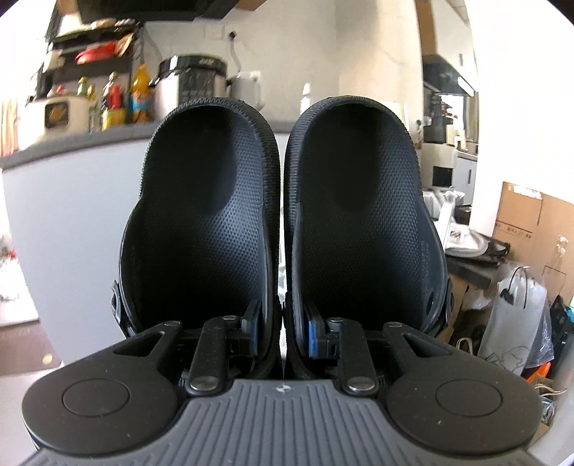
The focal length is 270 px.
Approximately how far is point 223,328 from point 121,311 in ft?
0.259

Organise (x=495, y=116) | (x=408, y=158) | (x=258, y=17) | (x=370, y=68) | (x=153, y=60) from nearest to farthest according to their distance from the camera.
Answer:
(x=408, y=158) < (x=495, y=116) < (x=153, y=60) < (x=258, y=17) < (x=370, y=68)

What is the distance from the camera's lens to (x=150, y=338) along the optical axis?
7.7 centimetres

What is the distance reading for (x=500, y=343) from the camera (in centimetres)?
55.2

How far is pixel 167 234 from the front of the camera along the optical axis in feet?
0.501

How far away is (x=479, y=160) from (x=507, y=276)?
1.728 ft

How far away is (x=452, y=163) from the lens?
1165 millimetres

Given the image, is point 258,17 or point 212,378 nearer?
point 212,378

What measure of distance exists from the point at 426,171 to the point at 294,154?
4.410 feet

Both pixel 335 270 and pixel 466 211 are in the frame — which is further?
pixel 466 211

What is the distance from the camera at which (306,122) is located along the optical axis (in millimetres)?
132

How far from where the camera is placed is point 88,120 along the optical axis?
563 mm

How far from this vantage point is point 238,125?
0.472ft

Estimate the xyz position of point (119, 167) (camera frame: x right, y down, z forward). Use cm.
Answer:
(-42.2, -19.1, 56.3)

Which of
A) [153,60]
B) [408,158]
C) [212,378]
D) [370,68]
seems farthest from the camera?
[370,68]

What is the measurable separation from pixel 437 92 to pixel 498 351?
2.344 meters

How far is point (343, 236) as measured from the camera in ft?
0.492

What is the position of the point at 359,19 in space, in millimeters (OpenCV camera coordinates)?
(437, -1307, 1098)

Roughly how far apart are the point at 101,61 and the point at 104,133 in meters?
0.500

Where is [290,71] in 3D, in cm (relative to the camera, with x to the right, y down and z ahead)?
(3.1, -92.1, 122.1)

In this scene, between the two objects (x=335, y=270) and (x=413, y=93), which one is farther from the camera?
(x=413, y=93)

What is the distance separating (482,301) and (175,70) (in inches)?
52.44

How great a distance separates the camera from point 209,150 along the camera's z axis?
0.151 metres
